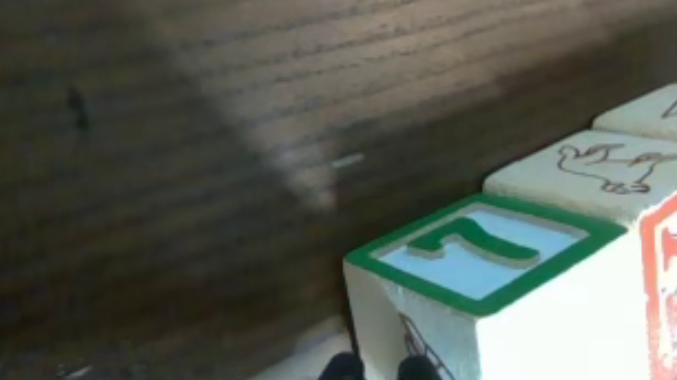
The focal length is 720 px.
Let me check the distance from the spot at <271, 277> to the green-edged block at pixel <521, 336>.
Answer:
4 cm
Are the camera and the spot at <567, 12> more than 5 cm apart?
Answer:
Yes
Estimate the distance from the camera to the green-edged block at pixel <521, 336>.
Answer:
9 cm
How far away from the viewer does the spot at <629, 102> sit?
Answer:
14 cm
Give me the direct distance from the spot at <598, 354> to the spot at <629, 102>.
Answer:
6 cm
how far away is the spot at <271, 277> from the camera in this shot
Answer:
10 cm
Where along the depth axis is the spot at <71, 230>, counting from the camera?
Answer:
9 cm
